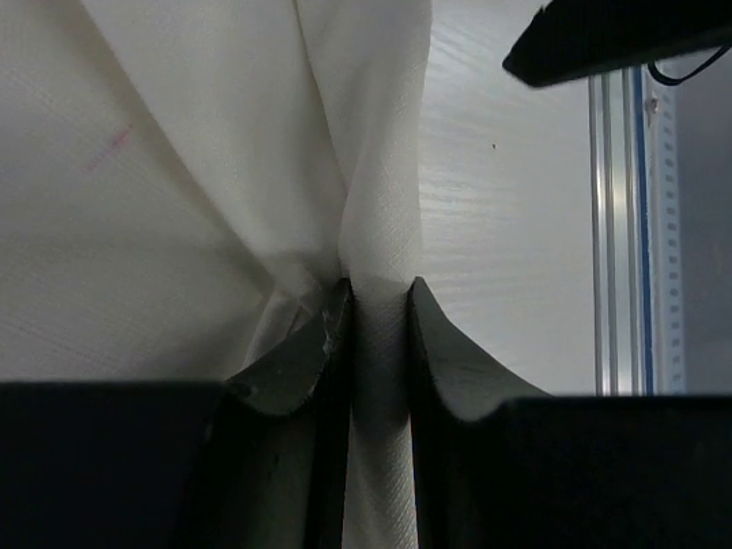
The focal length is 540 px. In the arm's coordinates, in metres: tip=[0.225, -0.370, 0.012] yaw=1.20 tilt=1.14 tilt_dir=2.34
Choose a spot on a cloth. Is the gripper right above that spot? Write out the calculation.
Cloth: at (146, 140)
Spot straight below the gripper: (354, 290)
Error right in the image ≈ -0.062 m
Error up in the image ≈ 0.034 m
Image right, in the arm's axes = (cos(yaw), sin(yaw)) = (cos(1.20), sin(1.20)) = (0.362, 0.932)
Image up, in the arm's axes = (-sin(yaw), cos(yaw)) = (-0.932, 0.362)
Move = error right × image right + error up × image up = -0.062 × (0.362, 0.932) + 0.034 × (-0.932, 0.362) = (-0.054, -0.045) m
New position = tip + move = (0.225, -0.370) + (-0.054, -0.045) = (0.171, -0.415) m
Distance to move = √((-0.054)² + (-0.045)²) = 0.070 m
Lined up (within 0.02 m)? 0.070 ≥ 0.02, so no
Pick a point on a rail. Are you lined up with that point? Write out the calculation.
Rail: at (619, 237)
Spot straight below the gripper: (354, 290)
Error right in the image ≈ 0.199 m
Error up in the image ≈ 0.024 m
Image right, in the arm's axes = (cos(yaw), sin(yaw)) = (cos(1.20), sin(1.20)) = (0.362, 0.932)
Image up, in the arm's axes = (-sin(yaw), cos(yaw)) = (-0.932, 0.362)
Move = error right × image right + error up × image up = 0.199 × (0.362, 0.932) + 0.024 × (-0.932, 0.362) = (0.050, 0.194) m
New position = tip + move = (0.225, -0.370) + (0.050, 0.194) = (0.275, -0.176) m
Distance to move = √(0.050² + 0.194²) = 0.200 m
Lined up (within 0.02 m)? 0.200 ≥ 0.02, so no
